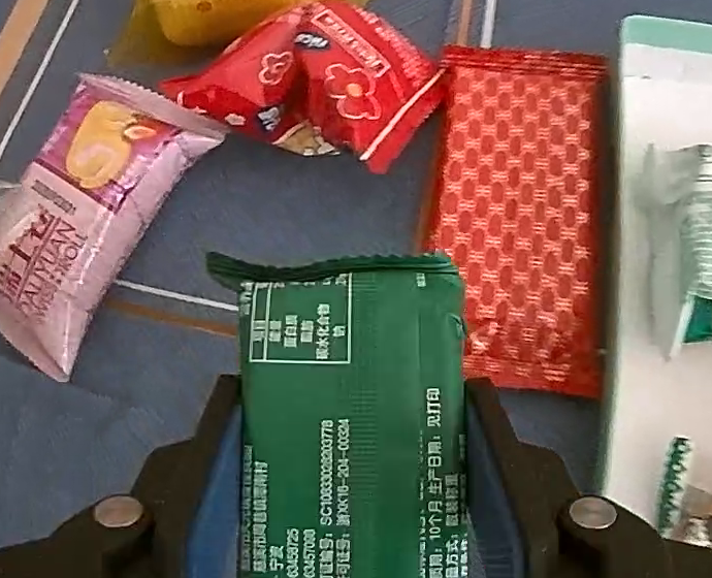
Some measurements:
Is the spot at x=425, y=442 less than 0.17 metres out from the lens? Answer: Yes.
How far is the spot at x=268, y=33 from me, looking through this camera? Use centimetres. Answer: The distance from the camera to the spot at x=268, y=33 is 19.1 centimetres.
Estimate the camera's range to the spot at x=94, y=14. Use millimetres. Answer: The spot at x=94, y=14 appears at a camera distance of 266 millimetres.
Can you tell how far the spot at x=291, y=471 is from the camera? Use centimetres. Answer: The distance from the camera to the spot at x=291, y=471 is 10.8 centimetres.
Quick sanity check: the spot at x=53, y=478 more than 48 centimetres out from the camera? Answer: No.
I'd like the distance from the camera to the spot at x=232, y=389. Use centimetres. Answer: The distance between the lens and the spot at x=232, y=389 is 11.2 centimetres.
